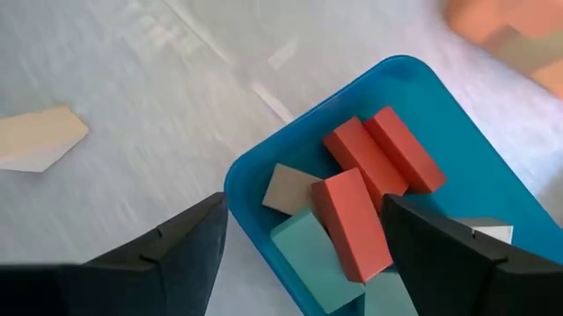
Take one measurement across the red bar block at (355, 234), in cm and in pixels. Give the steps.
Real size ≈ 6.0 cm
Opposite edges: (332, 176), (372, 277)
Size in pixels = √((372 − 332)² + (277 − 176)²) = 109 px
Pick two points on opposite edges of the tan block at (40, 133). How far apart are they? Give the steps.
Real size ≈ 3.7 cm
Opposite edges: (36, 113), (48, 167)
Size in pixels = √((48 − 36)² + (167 − 113)²) = 55 px
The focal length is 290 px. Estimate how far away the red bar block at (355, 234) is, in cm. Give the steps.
Distance = focal length × real size ÷ size in pixels = 290 × 6.0 ÷ 109 = 16.0 cm
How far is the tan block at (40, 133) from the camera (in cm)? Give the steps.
Distance = focal length × real size ÷ size in pixels = 290 × 3.7 ÷ 55 = 19.5 cm
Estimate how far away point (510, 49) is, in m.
0.213
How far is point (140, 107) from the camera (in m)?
0.209
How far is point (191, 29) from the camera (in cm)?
22.0
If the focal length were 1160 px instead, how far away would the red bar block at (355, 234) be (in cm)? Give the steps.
Distance = focal length × real size ÷ size in pixels = 1160 × 6.0 ÷ 109 = 63.9 cm
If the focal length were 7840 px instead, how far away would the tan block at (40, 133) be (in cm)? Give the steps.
Distance = focal length × real size ÷ size in pixels = 7840 × 3.7 ÷ 55 = 527.4 cm
